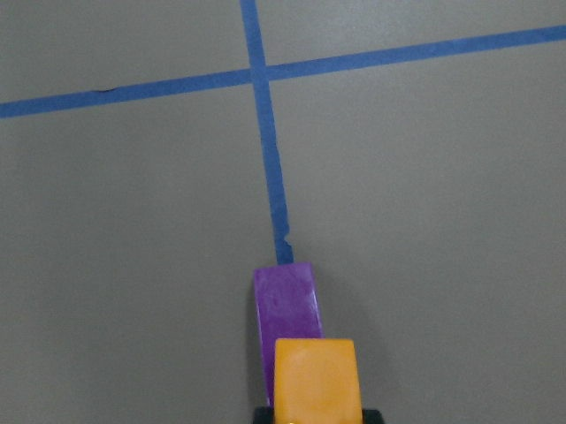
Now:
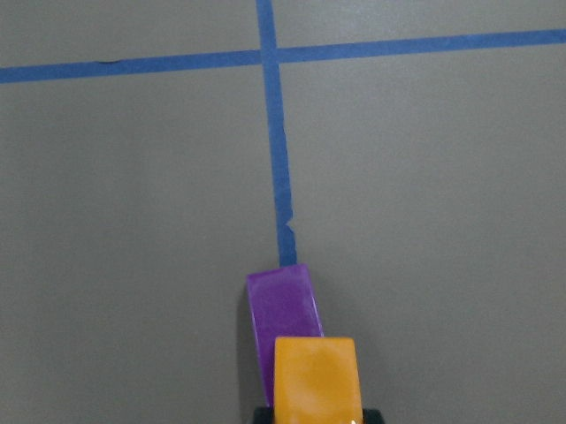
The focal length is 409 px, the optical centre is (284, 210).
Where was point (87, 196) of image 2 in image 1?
[92, 222]
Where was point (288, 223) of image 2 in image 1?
[285, 238]
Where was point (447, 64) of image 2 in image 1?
[433, 70]
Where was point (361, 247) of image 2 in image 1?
[356, 257]
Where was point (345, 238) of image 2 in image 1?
[341, 249]
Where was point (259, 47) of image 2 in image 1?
[249, 66]
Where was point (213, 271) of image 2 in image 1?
[216, 288]
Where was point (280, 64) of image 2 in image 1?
[270, 82]
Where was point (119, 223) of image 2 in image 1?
[125, 247]
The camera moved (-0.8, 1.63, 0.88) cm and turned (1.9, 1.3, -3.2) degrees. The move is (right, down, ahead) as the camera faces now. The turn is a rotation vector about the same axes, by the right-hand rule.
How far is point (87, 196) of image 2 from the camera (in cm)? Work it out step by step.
In image 1: (92, 222)
Lens distortion: small
With the camera's turn undone = (92, 222) rotated by (-1.9, -1.3, 3.2) degrees = (80, 225)
Shift in y = 225 - 196 = 29 px
Pixels from centre = 225 - 210 = 15 px
Depth = (focal length * move down - pixels from centre * move ahead) / shift = (409 * 1.63 - 15 * 0.88) / 29 = (666.67 - 13.2) / 29 = 653.47 / 29 = 22.5 cm
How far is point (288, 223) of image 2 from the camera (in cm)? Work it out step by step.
In image 1: (285, 238)
Lens distortion: small
With the camera's turn undone = (285, 238) rotated by (-1.9, -1.3, 3.2) degrees = (274, 251)
Shift in y = 251 - 223 = 28 px
Pixels from centre = 251 - 210 = 41 px
Depth = (focal length * move down - pixels from centre * move ahead) / shift = (409 * 1.63 - 41 * 0.88) / 28 = (666.67 - 36.08) / 28 = 630.59 / 28 = 22.5 cm
